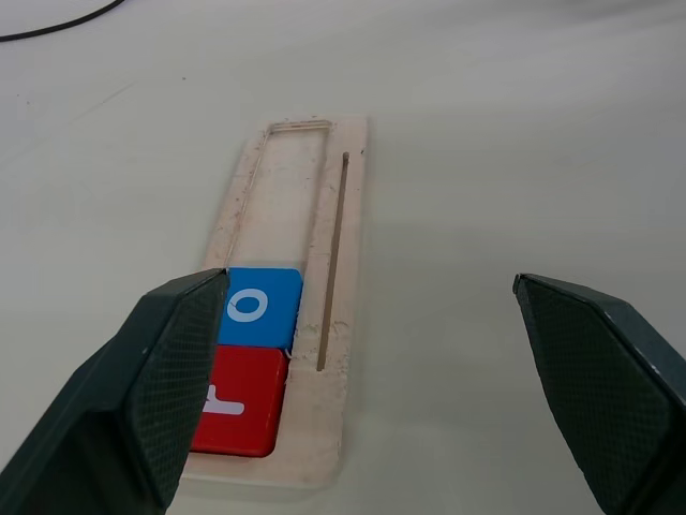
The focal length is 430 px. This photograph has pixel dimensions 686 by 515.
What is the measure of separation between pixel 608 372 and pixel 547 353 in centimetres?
2.1

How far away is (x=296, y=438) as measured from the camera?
0.126 meters

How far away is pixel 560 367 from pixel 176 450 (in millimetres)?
74

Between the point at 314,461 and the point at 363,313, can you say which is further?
the point at 363,313

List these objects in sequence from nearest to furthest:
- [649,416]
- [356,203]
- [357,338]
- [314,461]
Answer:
1. [649,416]
2. [314,461]
3. [357,338]
4. [356,203]

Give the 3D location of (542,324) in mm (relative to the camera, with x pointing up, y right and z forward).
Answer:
(-14, 44, 92)

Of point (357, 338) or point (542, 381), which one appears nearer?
point (542, 381)

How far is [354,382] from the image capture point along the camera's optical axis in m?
0.141

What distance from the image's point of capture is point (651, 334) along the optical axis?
0.068 m

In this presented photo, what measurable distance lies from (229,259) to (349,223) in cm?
5.5

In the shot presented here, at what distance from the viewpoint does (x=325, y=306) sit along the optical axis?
0.510 feet

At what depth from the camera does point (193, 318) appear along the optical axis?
0.078 metres

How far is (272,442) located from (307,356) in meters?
0.029

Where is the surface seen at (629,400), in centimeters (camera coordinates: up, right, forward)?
(-2.2, 4.4, 6.4)

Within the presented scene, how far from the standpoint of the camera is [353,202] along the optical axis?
19.0cm

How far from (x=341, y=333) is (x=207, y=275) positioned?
0.067 m

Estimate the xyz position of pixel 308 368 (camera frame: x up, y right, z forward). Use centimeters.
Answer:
(-3.6, -1.2, 14.0)

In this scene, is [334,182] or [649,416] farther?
[334,182]

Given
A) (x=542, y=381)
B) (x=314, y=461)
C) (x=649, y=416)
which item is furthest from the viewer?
(x=314, y=461)

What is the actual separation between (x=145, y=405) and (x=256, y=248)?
5.06 inches

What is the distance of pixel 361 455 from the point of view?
0.411 ft

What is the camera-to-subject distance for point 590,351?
0.073 m

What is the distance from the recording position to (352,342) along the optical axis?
0.150 meters
